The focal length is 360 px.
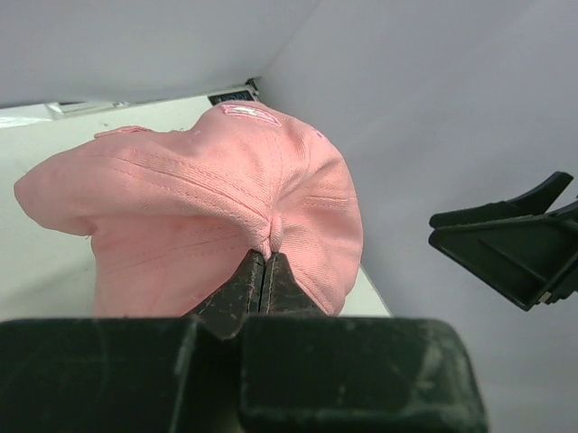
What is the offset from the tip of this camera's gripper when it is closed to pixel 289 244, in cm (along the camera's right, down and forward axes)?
(0.9, -0.6, 0.7)

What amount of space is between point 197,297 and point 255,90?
716 mm

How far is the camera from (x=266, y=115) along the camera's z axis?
166mm

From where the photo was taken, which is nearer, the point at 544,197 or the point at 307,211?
the point at 307,211

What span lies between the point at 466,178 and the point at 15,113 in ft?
2.256

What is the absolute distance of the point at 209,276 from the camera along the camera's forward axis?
145mm

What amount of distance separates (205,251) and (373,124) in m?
0.584

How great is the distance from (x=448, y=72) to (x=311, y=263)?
20.70 inches

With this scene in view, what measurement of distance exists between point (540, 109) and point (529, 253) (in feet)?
1.202

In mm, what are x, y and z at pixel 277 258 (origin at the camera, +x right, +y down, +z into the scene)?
(-2, 14, 133)

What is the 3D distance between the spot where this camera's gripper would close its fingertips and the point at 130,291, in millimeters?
69

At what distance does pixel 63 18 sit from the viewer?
40.1 cm

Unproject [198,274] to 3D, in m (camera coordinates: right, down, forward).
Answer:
(-0.035, 0.023, 0.148)

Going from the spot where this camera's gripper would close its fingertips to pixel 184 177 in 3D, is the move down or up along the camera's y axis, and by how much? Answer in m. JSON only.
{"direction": "up", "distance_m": 0.032}

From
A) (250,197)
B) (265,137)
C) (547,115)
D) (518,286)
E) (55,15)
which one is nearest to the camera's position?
(250,197)

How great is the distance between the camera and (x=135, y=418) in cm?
3.0

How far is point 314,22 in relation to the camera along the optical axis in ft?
2.187

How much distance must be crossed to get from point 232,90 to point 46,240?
0.461 metres

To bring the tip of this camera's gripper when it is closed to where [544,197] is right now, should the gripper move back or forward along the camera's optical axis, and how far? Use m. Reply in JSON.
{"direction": "forward", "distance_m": 0.166}

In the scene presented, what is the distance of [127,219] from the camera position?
0.146m

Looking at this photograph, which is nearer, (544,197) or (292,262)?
(292,262)

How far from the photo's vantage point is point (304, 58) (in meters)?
0.705

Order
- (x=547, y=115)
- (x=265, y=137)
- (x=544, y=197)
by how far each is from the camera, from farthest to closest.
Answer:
1. (x=547, y=115)
2. (x=544, y=197)
3. (x=265, y=137)

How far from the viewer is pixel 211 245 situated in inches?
5.73

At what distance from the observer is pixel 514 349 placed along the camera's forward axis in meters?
0.646

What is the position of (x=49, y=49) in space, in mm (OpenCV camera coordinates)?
(-285, -209, 429)

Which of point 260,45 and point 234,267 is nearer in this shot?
point 234,267
